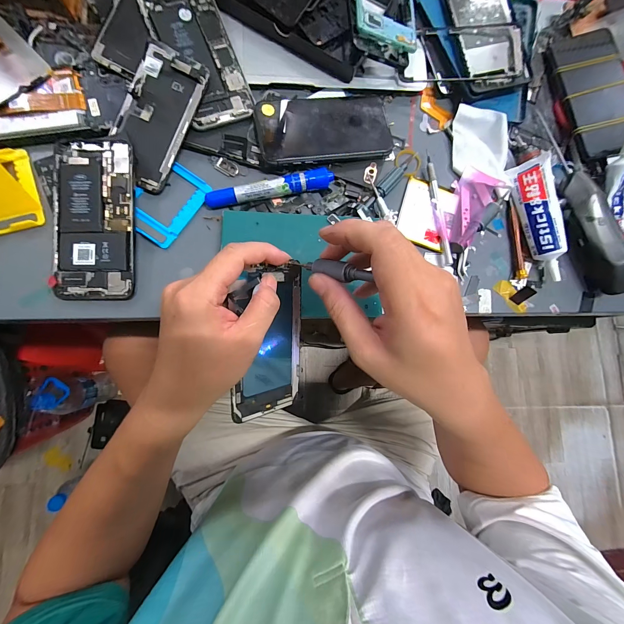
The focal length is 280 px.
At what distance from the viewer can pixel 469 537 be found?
10.55 inches

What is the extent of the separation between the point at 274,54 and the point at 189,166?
0.539ft

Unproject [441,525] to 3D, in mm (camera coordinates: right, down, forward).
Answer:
(129, 213, 284)

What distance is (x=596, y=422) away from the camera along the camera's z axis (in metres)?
1.098

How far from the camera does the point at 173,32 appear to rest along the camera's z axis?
0.973 feet

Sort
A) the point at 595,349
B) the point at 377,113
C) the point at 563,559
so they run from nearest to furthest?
1. the point at 563,559
2. the point at 377,113
3. the point at 595,349

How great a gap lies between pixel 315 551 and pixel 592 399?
1.415 m

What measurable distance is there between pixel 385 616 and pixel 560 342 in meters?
1.336

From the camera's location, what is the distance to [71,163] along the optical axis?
0.281 metres

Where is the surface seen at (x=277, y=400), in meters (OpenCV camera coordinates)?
(-0.035, 0.092, 0.295)

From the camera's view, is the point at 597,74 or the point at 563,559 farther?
the point at 597,74

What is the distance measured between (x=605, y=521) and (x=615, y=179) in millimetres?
1392

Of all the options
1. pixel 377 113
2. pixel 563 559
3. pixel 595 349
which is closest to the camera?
pixel 563 559

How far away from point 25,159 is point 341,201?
0.326 m

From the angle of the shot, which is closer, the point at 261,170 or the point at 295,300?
the point at 295,300

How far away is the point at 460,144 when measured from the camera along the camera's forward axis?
0.337m

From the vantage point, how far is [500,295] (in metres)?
0.329

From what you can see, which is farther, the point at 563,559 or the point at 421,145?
the point at 421,145

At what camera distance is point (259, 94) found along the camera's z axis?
317mm

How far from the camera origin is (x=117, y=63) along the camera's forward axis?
29.2cm

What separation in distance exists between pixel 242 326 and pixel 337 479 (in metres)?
0.246

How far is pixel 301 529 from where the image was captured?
0.272m

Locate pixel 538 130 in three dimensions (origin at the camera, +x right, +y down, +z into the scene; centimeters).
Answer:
(28.1, -22.5, 35.2)
